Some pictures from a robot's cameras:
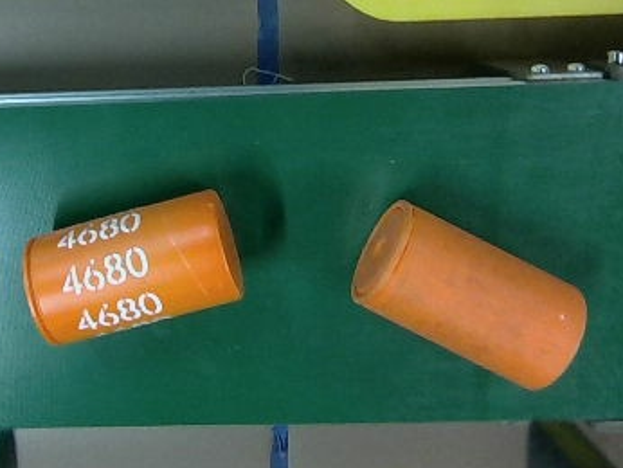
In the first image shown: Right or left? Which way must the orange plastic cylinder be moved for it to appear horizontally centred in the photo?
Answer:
Left.
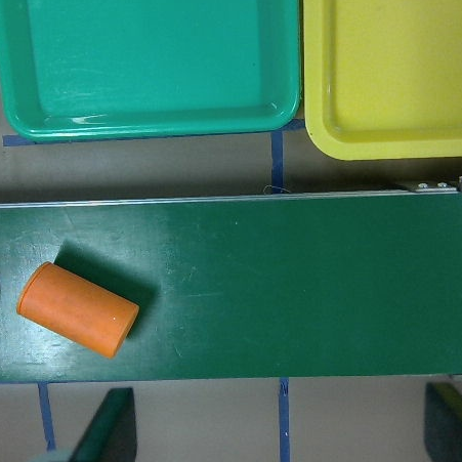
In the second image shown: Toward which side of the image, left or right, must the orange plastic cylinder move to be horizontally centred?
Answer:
Right.
